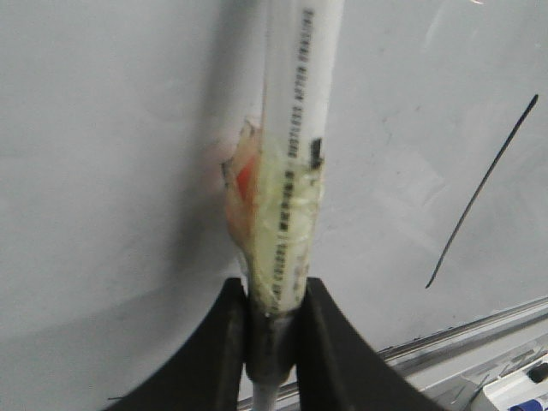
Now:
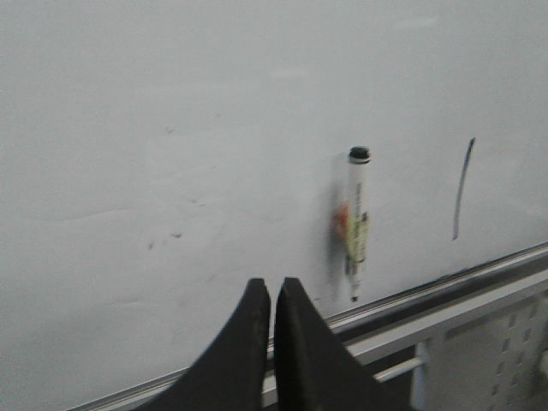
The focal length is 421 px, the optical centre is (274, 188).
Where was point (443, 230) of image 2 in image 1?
[417, 269]
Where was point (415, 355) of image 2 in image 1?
out of view
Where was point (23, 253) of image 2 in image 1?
out of view
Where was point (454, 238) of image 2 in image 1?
[426, 286]
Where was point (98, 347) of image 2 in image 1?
out of view
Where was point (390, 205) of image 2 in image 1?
[355, 192]
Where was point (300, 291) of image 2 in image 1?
on the gripper
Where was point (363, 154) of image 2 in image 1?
out of view
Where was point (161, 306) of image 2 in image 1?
out of view
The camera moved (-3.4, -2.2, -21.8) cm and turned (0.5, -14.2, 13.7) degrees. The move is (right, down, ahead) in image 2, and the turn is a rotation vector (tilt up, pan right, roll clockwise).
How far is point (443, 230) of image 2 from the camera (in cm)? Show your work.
Same point in image 1: (417, 269)
Lens distortion: small
With the camera's turn undone = (417, 269) rotated by (-0.5, 14.2, -13.7) degrees = (565, 229)
Disparity in x = 565 - 443 = 122 px
Pixels from centre = 565 - 274 = 291 px
Depth = (focal length * move right - pixels from centre * move ahead) / disparity = (421 * (-3.4) - 291 * (-21.8)) / 122 = (-1431.4 - (-6343.8)) / 122 = 4912.4 / 122 = 40.3 cm
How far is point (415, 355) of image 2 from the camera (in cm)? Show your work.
Same point in image 1: out of view, so can't triangulate
Depth by eye ≈ 46.7 cm
